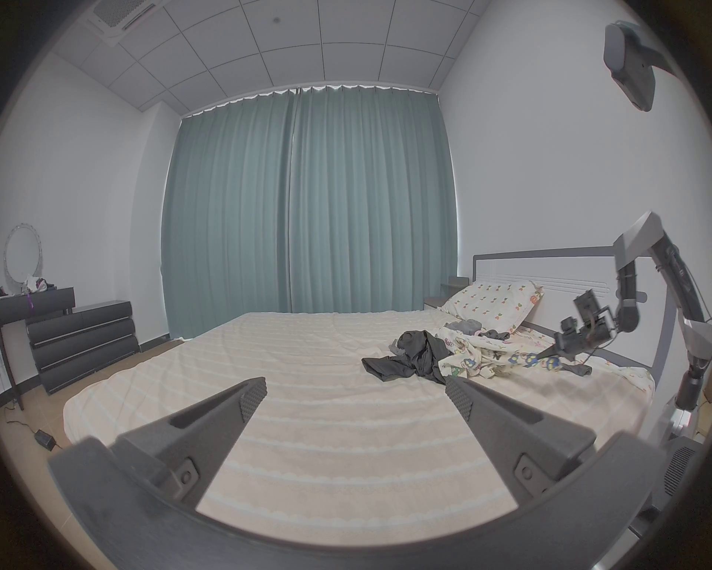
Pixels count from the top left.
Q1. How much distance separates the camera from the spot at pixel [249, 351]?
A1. around 77.2cm

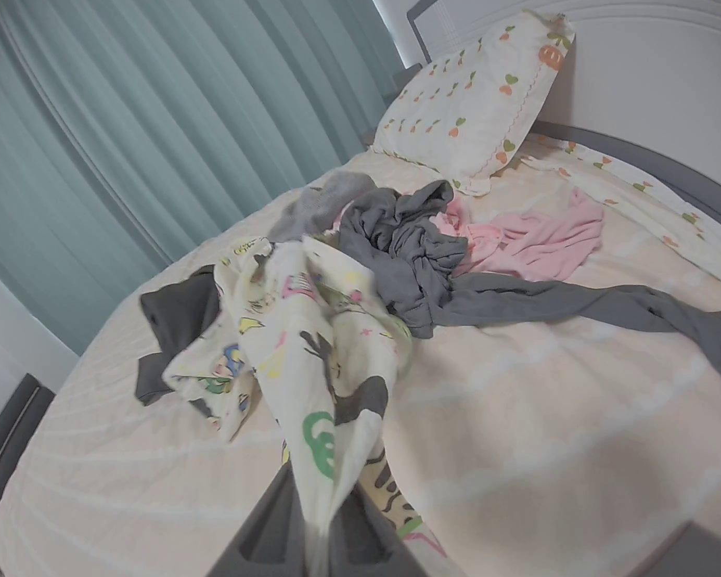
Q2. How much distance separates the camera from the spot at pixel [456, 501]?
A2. around 14.5cm

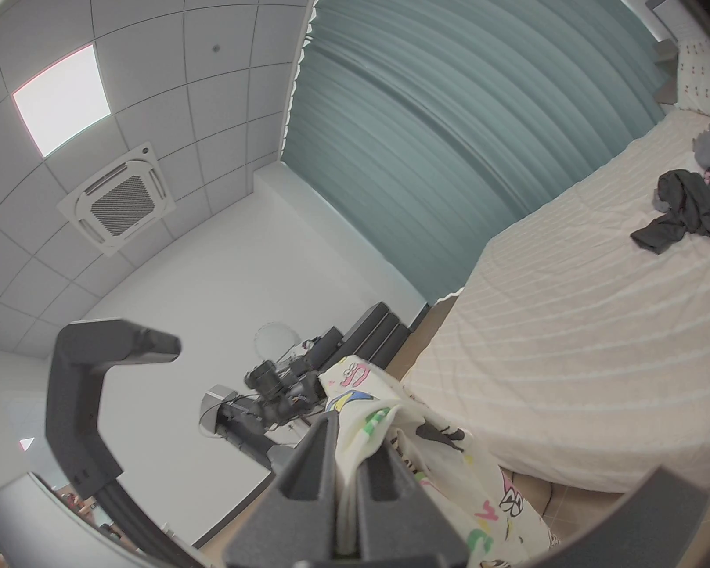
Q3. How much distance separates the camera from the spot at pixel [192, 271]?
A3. around 238.8cm

